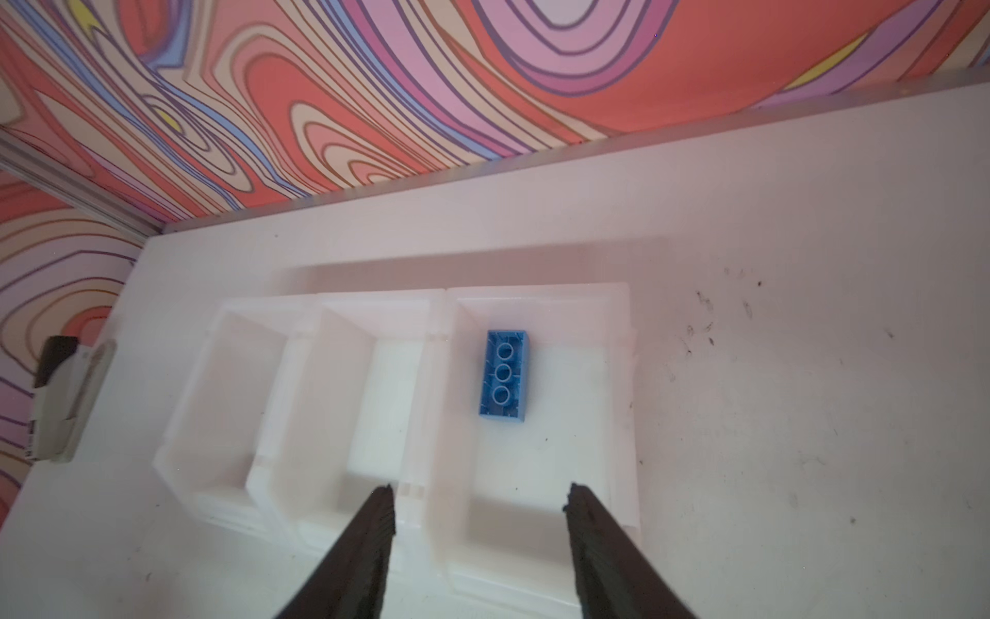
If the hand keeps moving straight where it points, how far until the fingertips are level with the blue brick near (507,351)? 17.1 centimeters along the approach axis.
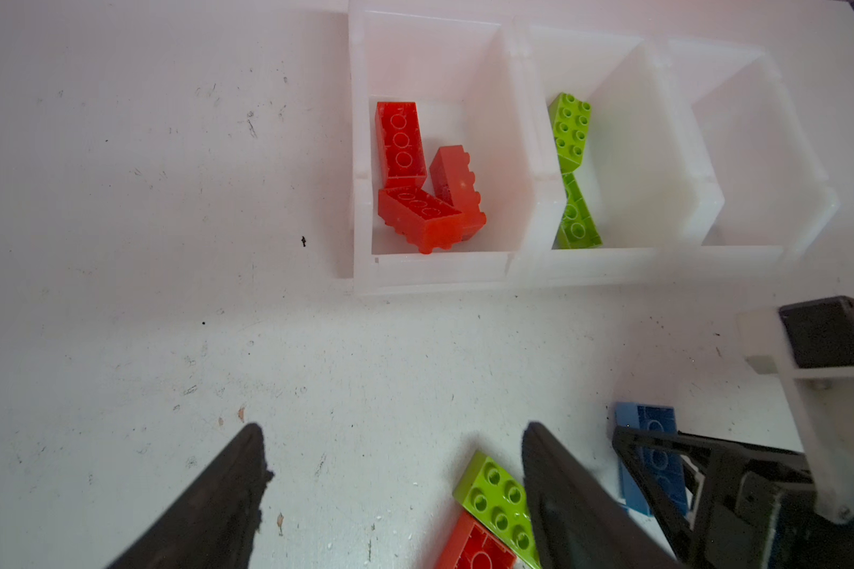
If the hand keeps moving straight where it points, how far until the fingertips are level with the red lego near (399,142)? 23.0 centimeters along the approach axis.
